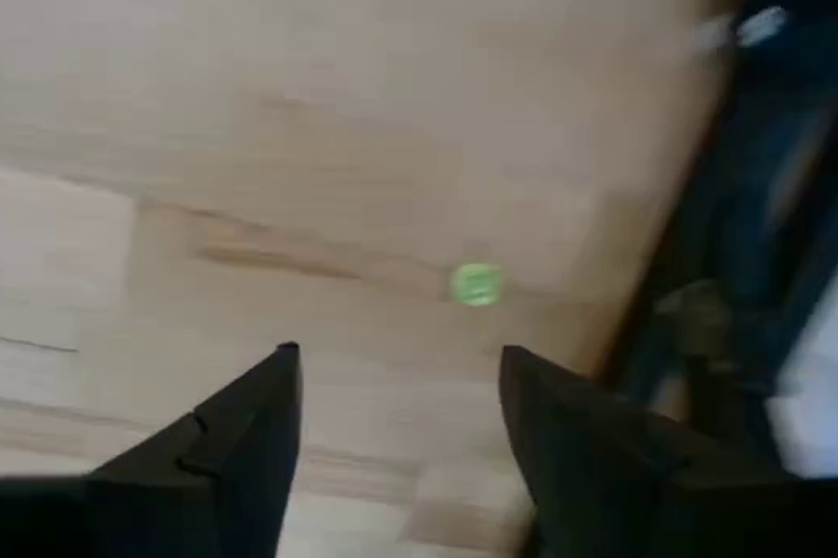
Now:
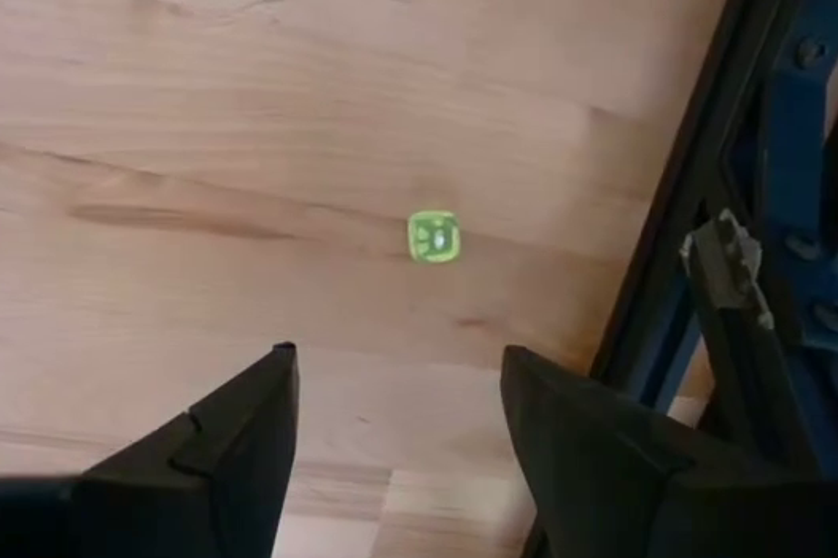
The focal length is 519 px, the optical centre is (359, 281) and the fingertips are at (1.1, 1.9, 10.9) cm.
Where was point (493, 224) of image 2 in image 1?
[521, 277]
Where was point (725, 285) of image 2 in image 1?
[698, 336]
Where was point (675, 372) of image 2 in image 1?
[653, 399]
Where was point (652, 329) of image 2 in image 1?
[639, 364]
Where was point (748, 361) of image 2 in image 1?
[705, 396]
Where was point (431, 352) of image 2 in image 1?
[463, 373]
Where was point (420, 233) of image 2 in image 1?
[465, 281]
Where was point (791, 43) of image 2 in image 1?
[745, 160]
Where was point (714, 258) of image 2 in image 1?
[687, 316]
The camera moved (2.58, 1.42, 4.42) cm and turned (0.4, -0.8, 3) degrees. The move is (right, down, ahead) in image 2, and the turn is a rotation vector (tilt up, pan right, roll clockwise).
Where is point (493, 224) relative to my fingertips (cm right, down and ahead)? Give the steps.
Match in image 1: (521, 277)
Lens distortion: small
Without the rotation = (521, 277) rotated by (-0.4, 0.8, -3) degrees = (529, 272)
Parallax in y = 272 - 224 = 48 px
Pixels from centre = 272 - 281 = -9 px
Depth = (focal length * move down - pixels from centre * move ahead) / parallax = (519 * 1.42 - (-9) * 4.42) / 48 = (736.98 - (-39.78)) / 48 = 776.76 / 48 = 16.2 cm
Right of the camera = (x - centre x) * depth / focal length = (493 - 359) * 16.2 / 519 = 4.2 cm
Down from the camera = (y - centre y) * depth / focal length = (224 - 281) * 16.2 / 519 = -1.8 cm
From the fingertips = (right, down, depth) - fingertips = (4.2, -1.8, 16.2) - (1.1, 1.9, 10.9) = (3.1, -3.7, 5.3) cm
Between the fingers? no
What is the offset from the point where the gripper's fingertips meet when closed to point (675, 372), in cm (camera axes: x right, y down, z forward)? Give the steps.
Match in image 1: (653, 399)
Lens distortion: small
Without the rotation = (653, 399) rotated by (-0.4, 0.8, -3) degrees = (669, 388)
Parallax in y = 388 - 372 = 16 px
Pixels from centre = 388 - 281 = 107 px
Depth = (focal length * move down - pixels from centre * move ahead) / parallax = (519 * 1.42 - 107 * 4.42) / 16 = (736.98 - 472.94) / 16 = 264.04 / 16 = 16.5 cm
Right of the camera = (x - centre x) * depth / focal length = (675 - 359) * 16.5 / 519 = 10.0 cm
Down from the camera = (y - centre y) * depth / focal length = (372 - 281) * 16.5 / 519 = 2.9 cm
From the fingertips = (right, down, depth) - fingertips = (10.0, 2.9, 16.5) - (1.1, 1.9, 10.9) = (8.9, 1.0, 5.6) cm
Between the fingers? no
